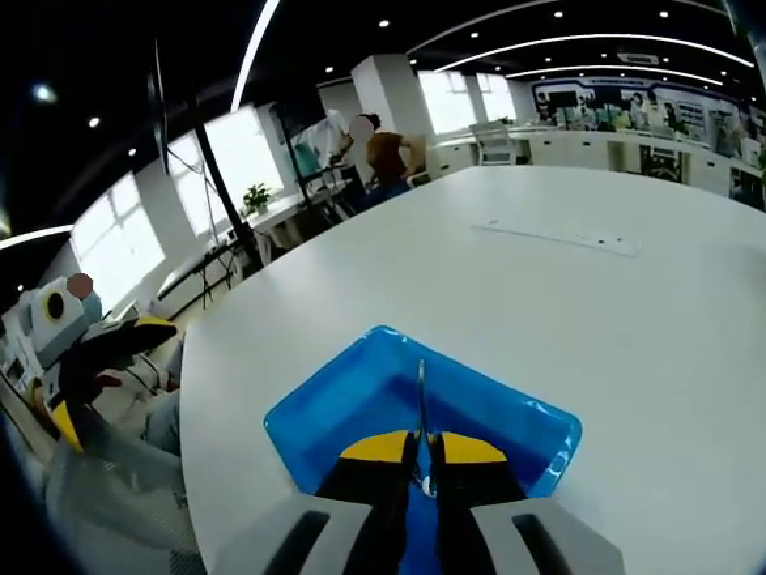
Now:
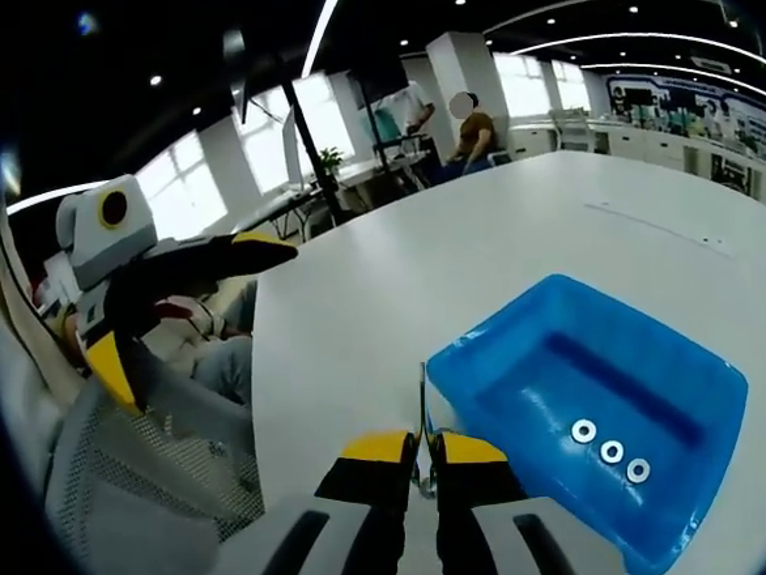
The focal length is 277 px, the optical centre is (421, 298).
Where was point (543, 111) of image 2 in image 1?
[466, 125]
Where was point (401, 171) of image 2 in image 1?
[325, 203]
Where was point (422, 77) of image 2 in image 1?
[345, 104]
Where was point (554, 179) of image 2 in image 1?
[452, 202]
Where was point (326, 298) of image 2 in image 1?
[233, 352]
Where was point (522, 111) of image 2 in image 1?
[447, 127]
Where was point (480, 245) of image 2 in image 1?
[359, 287]
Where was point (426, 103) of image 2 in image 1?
[346, 132]
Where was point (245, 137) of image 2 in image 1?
[177, 178]
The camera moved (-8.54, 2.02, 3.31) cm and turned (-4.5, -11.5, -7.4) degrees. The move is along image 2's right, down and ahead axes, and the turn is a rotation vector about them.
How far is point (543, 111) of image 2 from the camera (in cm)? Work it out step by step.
In image 1: (466, 125)
Lens distortion: too large to triangulate
Estimated depth ≈ 394.2 cm
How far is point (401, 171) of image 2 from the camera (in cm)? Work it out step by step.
In image 1: (325, 203)
Lens distortion: too large to triangulate
Estimated depth ≈ 212.7 cm
